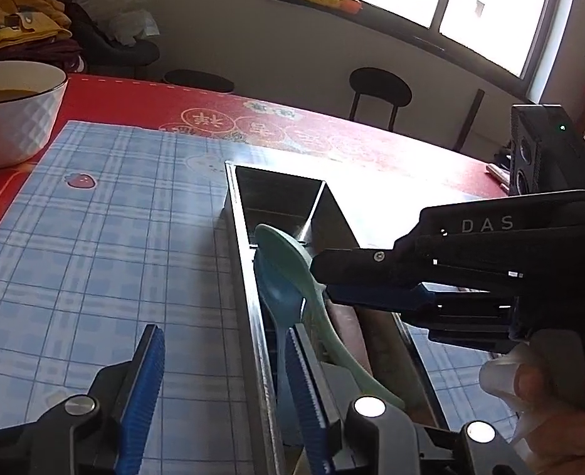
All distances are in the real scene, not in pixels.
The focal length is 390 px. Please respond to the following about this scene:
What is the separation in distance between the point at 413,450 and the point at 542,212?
0.097 m

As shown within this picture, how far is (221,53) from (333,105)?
46.2cm

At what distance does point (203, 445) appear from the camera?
162 mm

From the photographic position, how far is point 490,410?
235 millimetres

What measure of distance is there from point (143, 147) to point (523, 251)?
0.362 metres

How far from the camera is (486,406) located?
23.8 cm

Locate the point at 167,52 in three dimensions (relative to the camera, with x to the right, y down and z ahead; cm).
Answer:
(-39.6, -62.4, 113.7)

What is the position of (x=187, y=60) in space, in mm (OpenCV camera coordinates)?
(-334, -600, 1171)

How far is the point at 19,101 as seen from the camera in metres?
0.235

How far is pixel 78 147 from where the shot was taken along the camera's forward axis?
338mm

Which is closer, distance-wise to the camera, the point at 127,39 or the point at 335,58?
the point at 127,39

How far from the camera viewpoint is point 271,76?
128.2 centimetres

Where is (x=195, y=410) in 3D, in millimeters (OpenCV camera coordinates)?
(-46, 88, 176)

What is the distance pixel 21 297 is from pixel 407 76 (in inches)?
60.11

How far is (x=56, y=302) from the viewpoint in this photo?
194mm

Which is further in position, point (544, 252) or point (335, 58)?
point (335, 58)

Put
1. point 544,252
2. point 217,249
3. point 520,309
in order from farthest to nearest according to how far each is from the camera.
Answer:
point 217,249, point 520,309, point 544,252

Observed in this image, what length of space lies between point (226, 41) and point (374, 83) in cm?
54.4

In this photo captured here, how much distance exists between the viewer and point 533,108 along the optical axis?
6.43 inches

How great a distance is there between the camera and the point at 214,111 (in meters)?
0.523

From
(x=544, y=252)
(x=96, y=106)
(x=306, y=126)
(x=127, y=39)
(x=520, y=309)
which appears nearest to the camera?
(x=544, y=252)

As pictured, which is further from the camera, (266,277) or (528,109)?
(266,277)

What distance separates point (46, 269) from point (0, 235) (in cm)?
5.1
